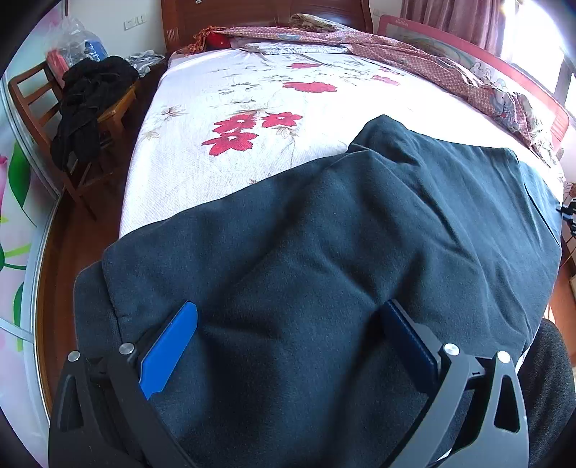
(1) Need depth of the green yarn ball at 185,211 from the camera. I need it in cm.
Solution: No green yarn ball in view
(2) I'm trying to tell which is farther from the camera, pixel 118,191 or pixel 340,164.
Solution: pixel 118,191
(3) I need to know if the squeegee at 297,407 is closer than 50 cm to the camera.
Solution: No squeegee visible
